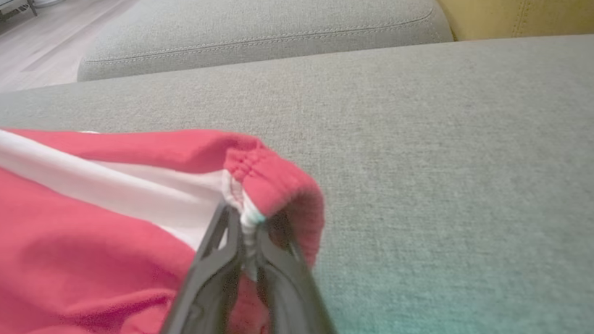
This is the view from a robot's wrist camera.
<question>Checking: how far is pixel <458, 198> from my camera right now?
a. 5.5 cm
b. 14.7 cm
c. 24.0 cm
d. 9.0 cm</question>
<answer>b</answer>
<question>Is it pixel <377, 162> or pixel <262, 127> that's farther from the camera?
a. pixel <262, 127>
b. pixel <377, 162></question>
<answer>a</answer>
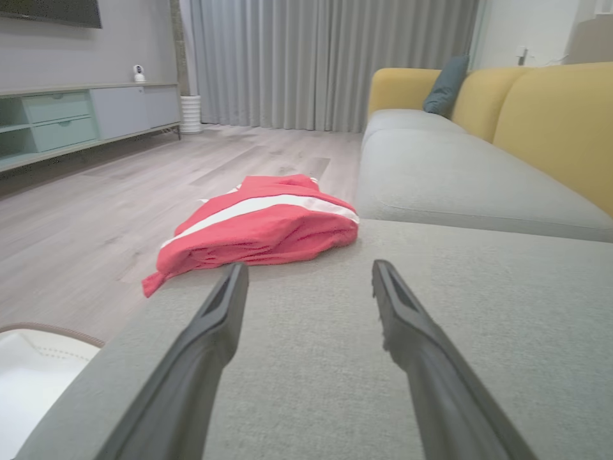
<question>Checking: how far is the yellow backrest at <603, 141> from my camera right now?
a. 38.3 cm
b. 78.3 cm</question>
<answer>b</answer>
<question>Is it pixel <156, 30> or pixel <606, 229> that's farther from the camera?
a. pixel <156, 30>
b. pixel <606, 229></question>
<answer>a</answer>
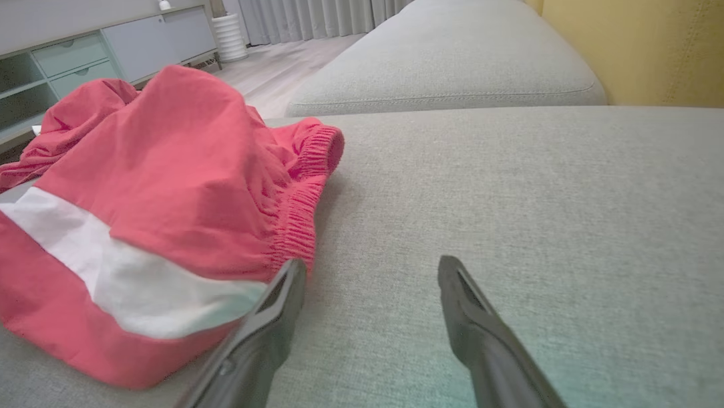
<question>Checking: how far is the low cabinet at <39, 74> from my camera right now?
a. 174.2 cm
b. 113.5 cm
c. 267.2 cm</question>
<answer>a</answer>
<question>Is it the grey back cushion at <447, 61> or the garment at <159, 175> that's farther from the camera?
a. the garment
b. the grey back cushion</question>
<answer>b</answer>
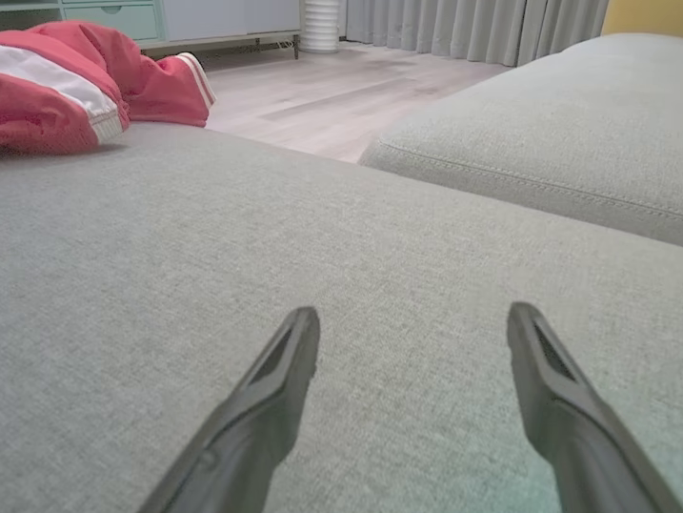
<question>Checking: how far is pixel <583, 21> from my camera right now?
a. 150.6 cm
b. 619.8 cm
c. 305.5 cm</question>
<answer>c</answer>
<question>Is it pixel <87, 174> or pixel <584, 306> that's farther from the camera?
a. pixel <584, 306>
b. pixel <87, 174></question>
<answer>b</answer>
